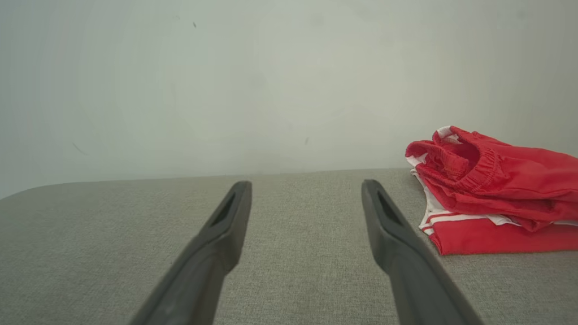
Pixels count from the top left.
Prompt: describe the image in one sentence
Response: A gripper's two dark fingers reach over a grey textured surface, with crumpled red and white fabric at the right and a pale wall behind.

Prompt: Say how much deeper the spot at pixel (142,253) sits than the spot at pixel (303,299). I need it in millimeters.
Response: 78 mm.

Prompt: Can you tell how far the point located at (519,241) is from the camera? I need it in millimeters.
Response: 221 mm.

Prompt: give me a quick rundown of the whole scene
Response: Two dark gripper fingers come up from the bottom of the frame, open, with nothing between them but the grey textured surface. A bunched-up red fabric item with white trim sits at the right edge, partly cut off. A plain pale wall with a few small marks fills the background.

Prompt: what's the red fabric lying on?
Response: the grey surface

